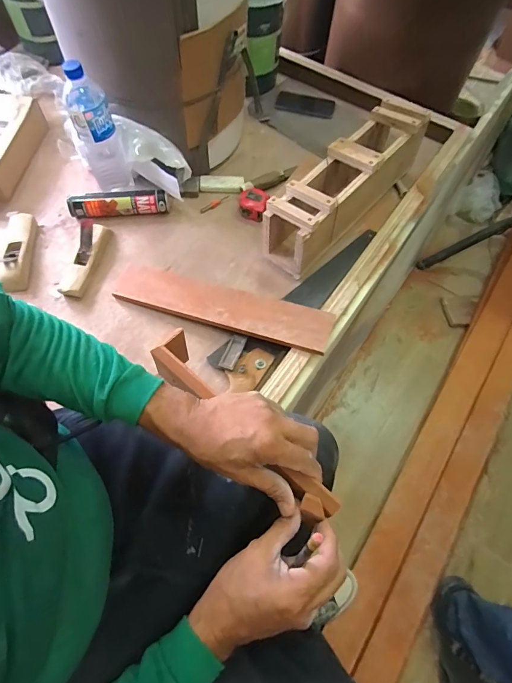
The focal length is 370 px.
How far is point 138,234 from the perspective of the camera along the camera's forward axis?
2.616ft

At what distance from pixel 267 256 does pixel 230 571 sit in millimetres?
586

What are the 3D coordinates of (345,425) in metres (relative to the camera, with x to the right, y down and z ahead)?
(0.241, 0.228, 0.997)

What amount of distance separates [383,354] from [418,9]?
2.642ft

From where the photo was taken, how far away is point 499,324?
3.556ft

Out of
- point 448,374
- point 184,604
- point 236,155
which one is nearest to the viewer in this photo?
point 184,604

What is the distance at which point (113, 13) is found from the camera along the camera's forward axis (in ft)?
1.934

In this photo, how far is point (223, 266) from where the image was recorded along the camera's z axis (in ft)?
2.541

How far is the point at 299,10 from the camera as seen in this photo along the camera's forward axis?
1.067 m

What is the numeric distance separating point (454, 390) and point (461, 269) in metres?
0.424

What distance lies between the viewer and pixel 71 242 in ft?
2.514

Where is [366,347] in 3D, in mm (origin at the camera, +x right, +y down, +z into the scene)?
(325, 19, 1101)

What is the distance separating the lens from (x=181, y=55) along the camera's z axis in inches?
25.11

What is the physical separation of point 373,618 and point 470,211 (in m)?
1.212

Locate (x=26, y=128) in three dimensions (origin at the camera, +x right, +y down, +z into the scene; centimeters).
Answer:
(-50.7, -46.8, 80.0)

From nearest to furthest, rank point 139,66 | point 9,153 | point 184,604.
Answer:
1. point 184,604
2. point 139,66
3. point 9,153

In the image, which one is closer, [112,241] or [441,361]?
[112,241]

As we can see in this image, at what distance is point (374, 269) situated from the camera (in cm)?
74.6

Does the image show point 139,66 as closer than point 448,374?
Yes

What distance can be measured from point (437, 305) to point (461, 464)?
50.1 cm

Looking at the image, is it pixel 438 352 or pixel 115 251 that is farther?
pixel 438 352

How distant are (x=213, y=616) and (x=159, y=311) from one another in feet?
1.666

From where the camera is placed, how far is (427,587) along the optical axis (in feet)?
2.551
